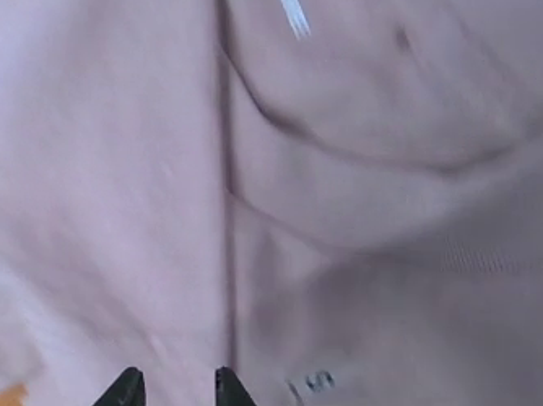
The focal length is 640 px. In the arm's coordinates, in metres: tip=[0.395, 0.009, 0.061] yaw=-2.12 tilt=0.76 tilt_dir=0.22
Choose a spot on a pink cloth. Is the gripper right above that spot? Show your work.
Pink cloth: at (387, 211)
Spot straight below the gripper: (260, 324)
Gap right in the picture: about 0.033 m
Gap up in the picture: about 0.036 m
Picture right, in the arm's axes = (cos(yaw), sin(yaw)) = (cos(-2.12), sin(-2.12)) = (-0.522, -0.853)
Picture up, in the arm's axes = (-sin(yaw), cos(yaw)) = (0.853, -0.522)
Move = gap right * picture right + gap up * picture up = 0.033 * (-0.522, -0.853) + 0.036 * (0.853, -0.522) = (0.013, -0.047) m
Goal = tip + move = (0.395, 0.009) + (0.013, -0.047) = (0.408, -0.038) m
Distance to move = sqrt(0.013^2 + (-0.047)^2) = 0.049 m
Lined up (within 0.02 m)? 0.049 >= 0.02, so no
